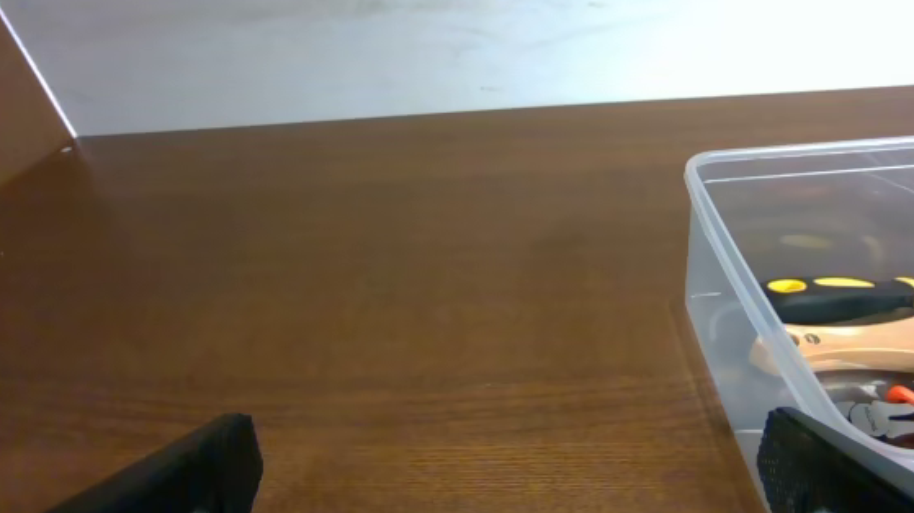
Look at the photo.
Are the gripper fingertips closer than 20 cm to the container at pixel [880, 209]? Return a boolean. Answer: False
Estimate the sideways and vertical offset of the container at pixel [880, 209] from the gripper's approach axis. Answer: 22.5 cm right and 4.7 cm down
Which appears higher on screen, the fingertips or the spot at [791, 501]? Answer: The fingertips
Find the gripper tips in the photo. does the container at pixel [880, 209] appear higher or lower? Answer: Higher
